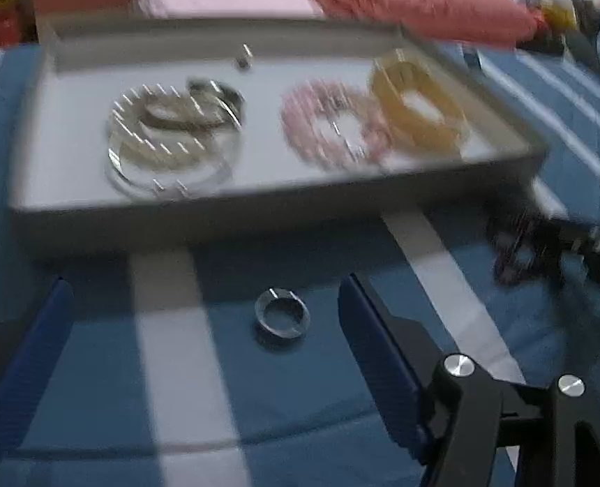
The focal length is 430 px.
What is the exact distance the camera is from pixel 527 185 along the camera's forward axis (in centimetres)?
28.5

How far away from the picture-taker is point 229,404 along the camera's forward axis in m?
0.149

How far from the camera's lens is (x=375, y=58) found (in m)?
0.374

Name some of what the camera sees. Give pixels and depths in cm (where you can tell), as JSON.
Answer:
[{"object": "yellow watch", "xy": [418, 102]}, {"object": "pink pillow", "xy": [411, 4], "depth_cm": 107.4}, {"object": "grey tray", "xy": [279, 210], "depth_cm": 19.1}, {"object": "silver ring", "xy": [282, 312]}, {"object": "pink bead bracelet", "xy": [331, 133]}]

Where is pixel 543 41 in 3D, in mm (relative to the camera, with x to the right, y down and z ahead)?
(1430, -1013, 1921)

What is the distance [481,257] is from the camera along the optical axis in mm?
227

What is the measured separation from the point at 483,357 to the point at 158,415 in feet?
0.465

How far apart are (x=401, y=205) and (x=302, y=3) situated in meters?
1.375

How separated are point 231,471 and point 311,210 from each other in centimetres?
12.0

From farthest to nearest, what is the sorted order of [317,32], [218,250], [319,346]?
[317,32] > [218,250] > [319,346]

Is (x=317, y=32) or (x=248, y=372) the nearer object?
(x=248, y=372)

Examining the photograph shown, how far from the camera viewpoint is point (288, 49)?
0.340 m

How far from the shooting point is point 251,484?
0.431 ft

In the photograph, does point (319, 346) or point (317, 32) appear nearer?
point (319, 346)

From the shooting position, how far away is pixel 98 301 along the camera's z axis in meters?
0.162

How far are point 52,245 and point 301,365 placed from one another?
114mm

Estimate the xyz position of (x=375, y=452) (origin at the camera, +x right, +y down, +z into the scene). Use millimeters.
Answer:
(32, 79, 148)

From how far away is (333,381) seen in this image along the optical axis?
6.46 inches
